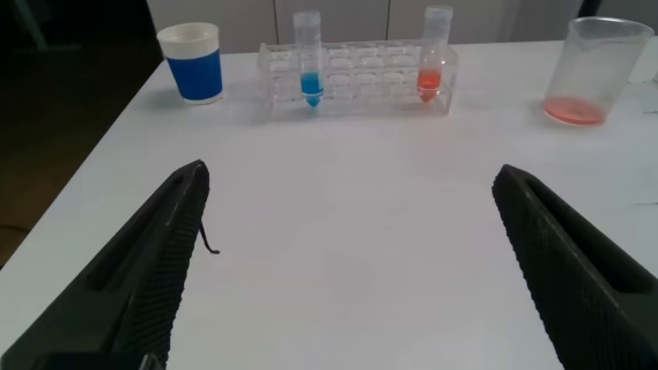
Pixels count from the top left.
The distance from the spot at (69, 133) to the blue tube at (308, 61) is 195.0 cm.
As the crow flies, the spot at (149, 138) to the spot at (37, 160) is 172.1 cm.
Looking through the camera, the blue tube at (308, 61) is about 45.2 cm away.
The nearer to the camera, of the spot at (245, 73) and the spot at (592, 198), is the spot at (592, 198).
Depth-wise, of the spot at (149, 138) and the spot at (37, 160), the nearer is the spot at (149, 138).
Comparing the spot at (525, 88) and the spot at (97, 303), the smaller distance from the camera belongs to the spot at (97, 303).
